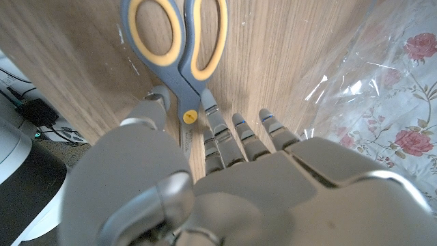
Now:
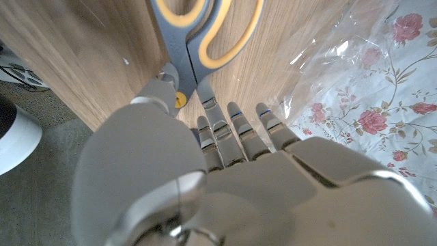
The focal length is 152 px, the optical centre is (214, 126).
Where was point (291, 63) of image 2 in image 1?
[305, 99]
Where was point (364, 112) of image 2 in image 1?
[400, 132]
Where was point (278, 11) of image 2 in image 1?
[286, 64]
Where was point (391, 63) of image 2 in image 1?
[415, 81]
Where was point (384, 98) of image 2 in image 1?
[419, 116]
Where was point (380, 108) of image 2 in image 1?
[418, 126]
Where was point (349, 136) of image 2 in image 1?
[388, 160]
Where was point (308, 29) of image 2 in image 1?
[317, 69]
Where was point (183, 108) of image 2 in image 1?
hidden
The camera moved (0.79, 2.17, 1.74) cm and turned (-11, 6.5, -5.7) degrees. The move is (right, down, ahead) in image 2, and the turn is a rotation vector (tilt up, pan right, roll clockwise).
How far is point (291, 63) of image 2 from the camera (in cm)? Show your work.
Match in image 1: (305, 99)
Lens distortion: small, but non-square pixels can throw off triangulation
Depth by eye ~ 32.9 cm
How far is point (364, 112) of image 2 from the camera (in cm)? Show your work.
Match in image 1: (400, 132)
Lens distortion: small
Without the rotation = (400, 132) rotated by (11, -6.5, 5.7) degrees = (362, 119)
Parallax in y = 119 - 112 = 7 px, too small to triangulate
Depth by eye ~ 56.9 cm
